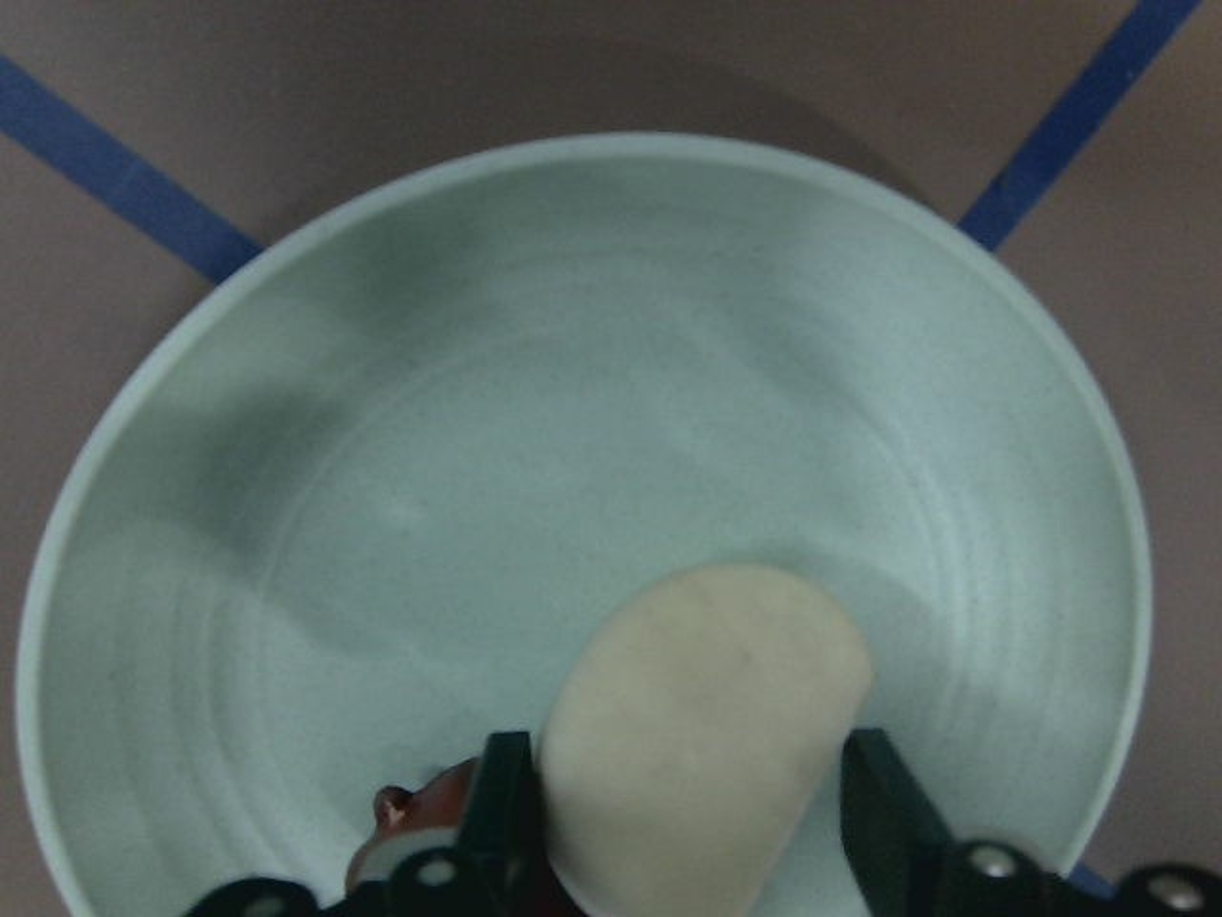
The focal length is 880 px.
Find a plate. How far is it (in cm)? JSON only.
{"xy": [554, 373], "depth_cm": 15.8}
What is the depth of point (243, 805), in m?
0.17
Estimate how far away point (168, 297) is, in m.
0.15
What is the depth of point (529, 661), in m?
0.17
